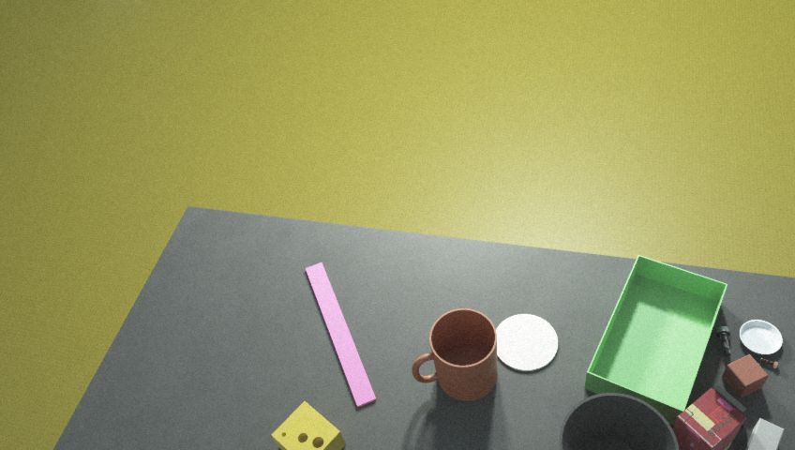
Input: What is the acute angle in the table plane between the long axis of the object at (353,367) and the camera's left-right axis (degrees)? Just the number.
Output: 69
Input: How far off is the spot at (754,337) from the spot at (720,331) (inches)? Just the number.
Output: 2.0
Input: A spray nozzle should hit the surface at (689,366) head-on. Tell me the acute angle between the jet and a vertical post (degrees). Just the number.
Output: 0
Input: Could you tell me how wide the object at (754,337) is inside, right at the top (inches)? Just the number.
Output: 2.1
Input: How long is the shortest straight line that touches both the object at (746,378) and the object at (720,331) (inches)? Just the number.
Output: 0.7
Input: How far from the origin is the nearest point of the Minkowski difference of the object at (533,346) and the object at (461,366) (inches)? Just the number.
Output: 0.3
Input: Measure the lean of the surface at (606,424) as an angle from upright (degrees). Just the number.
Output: 24
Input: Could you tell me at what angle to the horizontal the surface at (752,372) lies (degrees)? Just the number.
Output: 0
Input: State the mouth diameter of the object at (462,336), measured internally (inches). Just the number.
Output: 3.4
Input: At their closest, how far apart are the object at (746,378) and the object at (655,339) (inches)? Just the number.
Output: 1.3
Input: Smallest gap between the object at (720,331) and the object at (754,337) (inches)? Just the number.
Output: 0.5
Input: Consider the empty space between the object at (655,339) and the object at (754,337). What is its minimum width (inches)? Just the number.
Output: 1.4
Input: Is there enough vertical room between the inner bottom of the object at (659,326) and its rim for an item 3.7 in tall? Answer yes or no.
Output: No
